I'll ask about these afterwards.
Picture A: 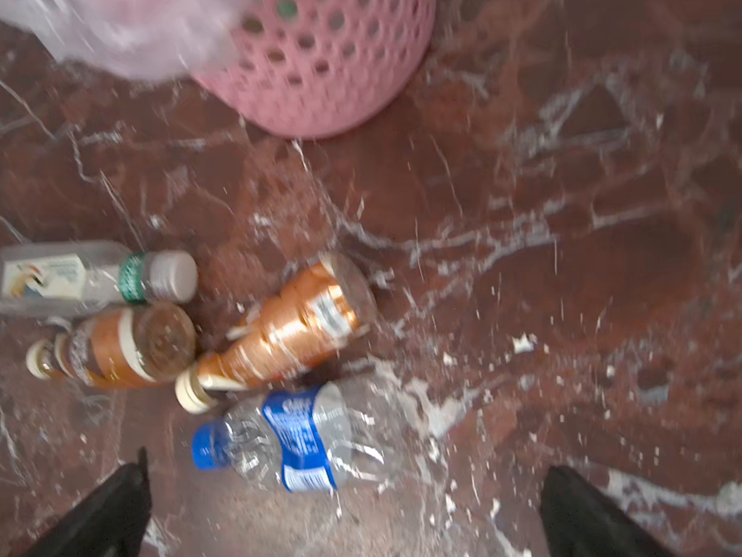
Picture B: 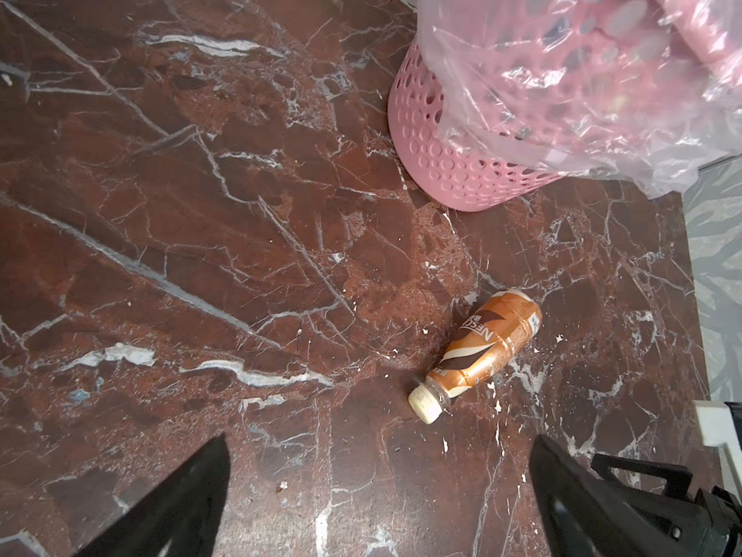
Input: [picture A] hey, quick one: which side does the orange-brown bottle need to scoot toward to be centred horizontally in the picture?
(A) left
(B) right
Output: (B)
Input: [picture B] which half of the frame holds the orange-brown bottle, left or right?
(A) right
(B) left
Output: (A)
